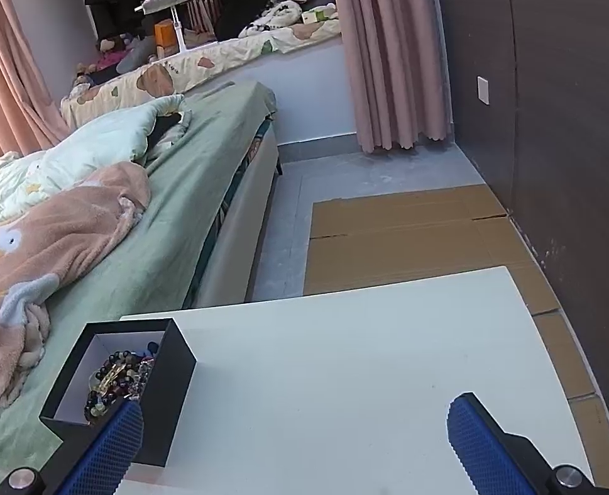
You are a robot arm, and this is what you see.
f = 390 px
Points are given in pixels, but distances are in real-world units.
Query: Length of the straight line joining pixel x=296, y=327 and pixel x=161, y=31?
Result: Approx. 183.8 cm.
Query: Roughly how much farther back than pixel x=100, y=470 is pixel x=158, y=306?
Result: Approx. 48.1 cm.
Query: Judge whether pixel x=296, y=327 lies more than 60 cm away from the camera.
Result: No.
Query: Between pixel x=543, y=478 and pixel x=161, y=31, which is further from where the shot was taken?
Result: Pixel x=161, y=31.
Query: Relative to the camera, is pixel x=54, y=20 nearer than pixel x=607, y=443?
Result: No.
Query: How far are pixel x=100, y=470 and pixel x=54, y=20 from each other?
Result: Approx. 272.8 cm.
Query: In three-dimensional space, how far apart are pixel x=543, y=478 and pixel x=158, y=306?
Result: Approx. 56.4 cm.
